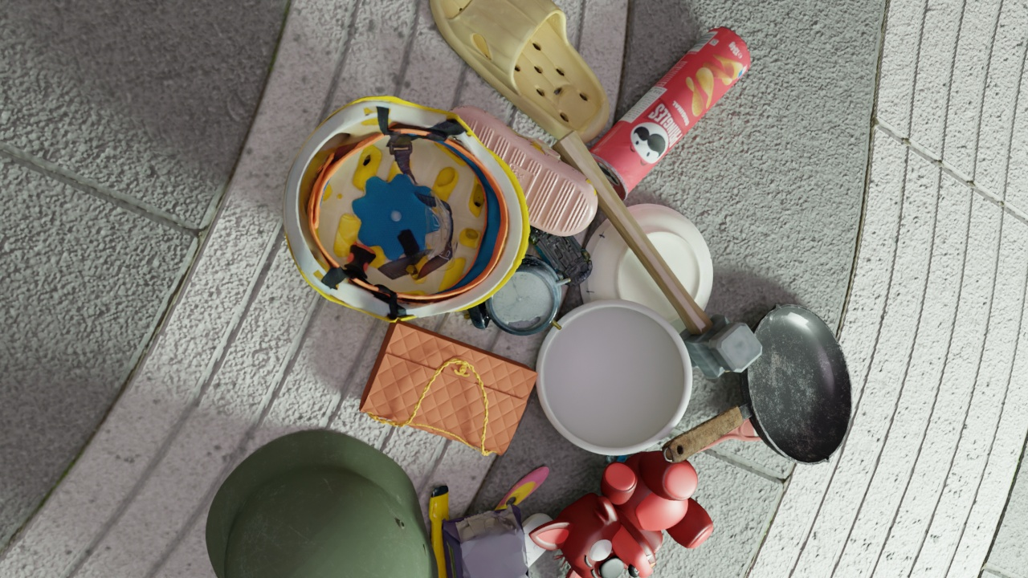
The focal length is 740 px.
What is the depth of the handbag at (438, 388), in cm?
82.3
